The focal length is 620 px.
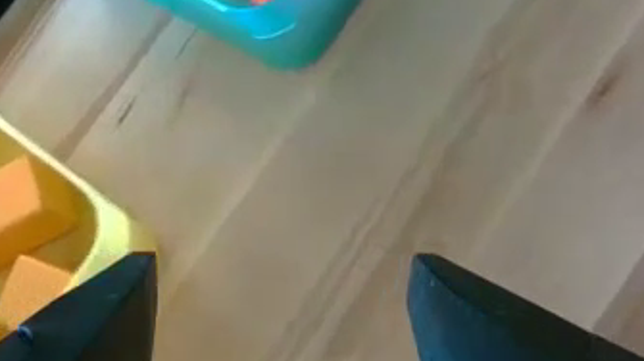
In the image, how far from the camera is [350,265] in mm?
248

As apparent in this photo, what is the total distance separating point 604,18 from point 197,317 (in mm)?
200

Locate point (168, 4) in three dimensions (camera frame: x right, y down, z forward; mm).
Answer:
(-71, -81, 280)

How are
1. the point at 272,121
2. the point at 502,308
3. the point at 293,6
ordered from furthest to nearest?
the point at 272,121 → the point at 293,6 → the point at 502,308

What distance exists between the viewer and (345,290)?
0.803 ft

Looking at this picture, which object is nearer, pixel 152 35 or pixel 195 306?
pixel 195 306

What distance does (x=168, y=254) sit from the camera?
264 mm

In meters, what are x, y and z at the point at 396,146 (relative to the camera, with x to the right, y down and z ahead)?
(0.029, -0.014, 0.258)

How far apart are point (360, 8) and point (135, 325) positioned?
8.73 inches

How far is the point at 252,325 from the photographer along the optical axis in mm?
248

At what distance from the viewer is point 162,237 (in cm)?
26.7

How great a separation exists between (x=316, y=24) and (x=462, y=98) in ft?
0.215

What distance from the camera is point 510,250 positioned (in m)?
0.238

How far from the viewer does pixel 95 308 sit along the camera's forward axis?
3.07 inches

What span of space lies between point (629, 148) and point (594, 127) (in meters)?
0.014

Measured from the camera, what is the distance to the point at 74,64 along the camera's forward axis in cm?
30.4

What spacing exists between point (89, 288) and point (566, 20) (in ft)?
0.758

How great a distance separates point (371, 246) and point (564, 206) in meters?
0.070

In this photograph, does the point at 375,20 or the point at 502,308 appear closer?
the point at 502,308

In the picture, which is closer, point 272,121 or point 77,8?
point 272,121

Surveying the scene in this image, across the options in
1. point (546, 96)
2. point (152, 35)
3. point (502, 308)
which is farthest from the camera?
point (152, 35)

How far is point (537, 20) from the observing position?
262 mm

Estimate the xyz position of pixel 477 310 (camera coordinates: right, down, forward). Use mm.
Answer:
(21, 17, 88)
